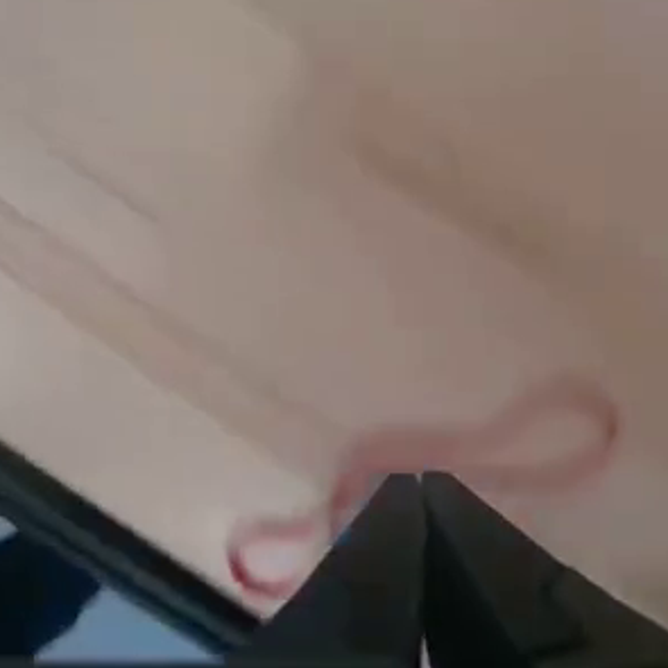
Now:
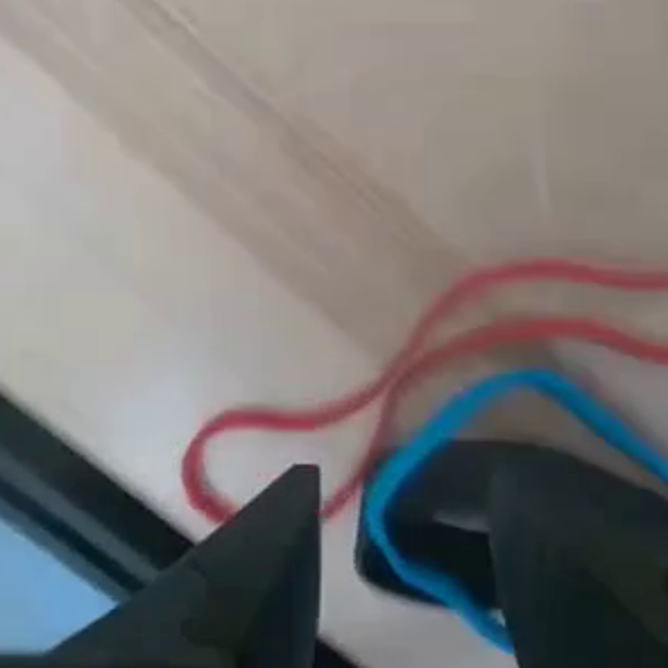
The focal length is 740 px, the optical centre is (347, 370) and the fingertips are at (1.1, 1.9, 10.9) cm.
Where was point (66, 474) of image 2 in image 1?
[156, 564]
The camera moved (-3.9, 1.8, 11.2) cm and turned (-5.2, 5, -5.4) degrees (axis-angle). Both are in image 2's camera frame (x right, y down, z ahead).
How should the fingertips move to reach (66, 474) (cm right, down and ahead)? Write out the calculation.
Match in image 1: (156, 564)
Lens distortion: small, but the parallax is too slight for a reliable depth
Estimated depth ≈ 17.2 cm
Right of the camera = (x − centre x) × depth ÷ focal length = (66 − 347) × 17.2 ÷ 740 = -6.5 cm
Down from the camera = (y − centre y) × depth ÷ focal length = (474 − 370) × 17.2 ÷ 740 = 2.4 cm
Offset = (right, down, depth) − fingertips = (-6.5, 2.4, 17.2) − (1.1, 1.9, 10.9) = (-7.6, 0.5, 6.3) cm
If I closed now, would that point be between the fingertips? no
